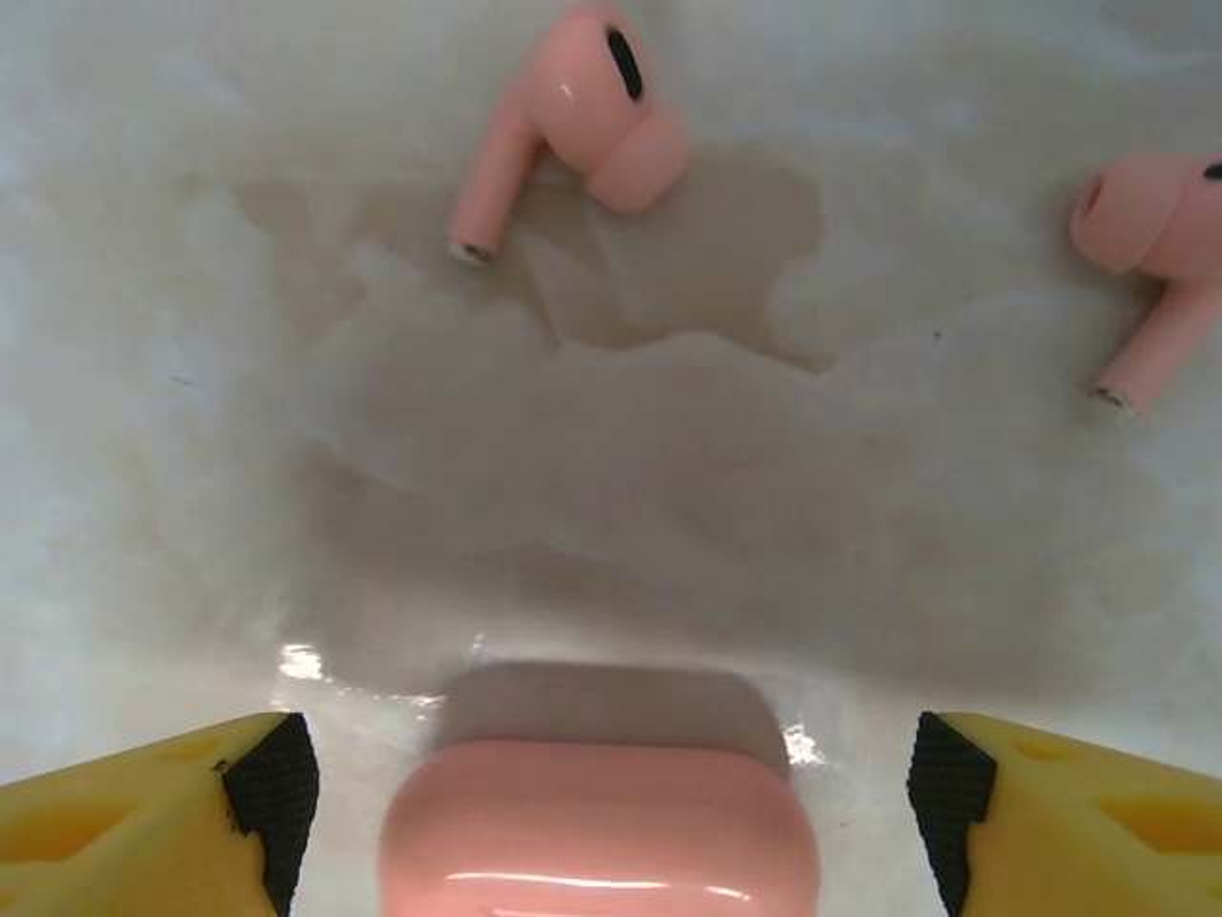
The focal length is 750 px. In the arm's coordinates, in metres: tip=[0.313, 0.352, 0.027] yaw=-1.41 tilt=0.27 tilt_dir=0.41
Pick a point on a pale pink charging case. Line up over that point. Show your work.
Pale pink charging case: at (503, 830)
Going straight down, the gripper lands at: (623, 686)
Offset right in the picture ≈ -0.015 m
Offset up in the picture ≈ -0.011 m
Picture right, in the arm's axes = (cos(yaw), sin(yaw)) = (cos(-1.41), sin(-1.41)) = (0.160, -0.987)
Picture up, in the arm's axes = (-sin(yaw), cos(yaw)) = (0.987, 0.160)
Move = offset right × picture right + offset up × picture up = -0.015 × (0.160, -0.987) + (-0.011) × (0.987, 0.160) = (-0.013, 0.013) m
Goal = tip + move = (0.313, 0.352) + (-0.013, 0.013) = (0.300, 0.365) m
Length of the move = √((-0.013)² + 0.013²) = 0.018 m
Already lined up (within 0.02 m)? 0.018 < 0.02, so yes
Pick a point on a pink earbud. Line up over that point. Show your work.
Pink earbud: at (1148, 218)
Going straight down, the gripper lands at: (623, 686)
Offset right in the picture ≈ 0.060 m
Offset up in the picture ≈ 0.063 m
Picture right, in the arm's axes = (cos(yaw), sin(yaw)) = (cos(-1.41), sin(-1.41)) = (0.160, -0.987)
Picture up, in the arm's axes = (-sin(yaw), cos(yaw)) = (0.987, 0.160)
Move = offset right × picture right + offset up × picture up = 0.060 × (0.160, -0.987) + 0.063 × (0.987, 0.160) = (0.072, -0.049) m
Goal = tip + move = (0.313, 0.352) + (0.072, -0.049) = (0.385, 0.303) m
Length of the move = √(0.072² + (-0.049)²) = 0.087 m
Already lined up (within 0.02 m)? 0.087 ≥ 0.02, so no
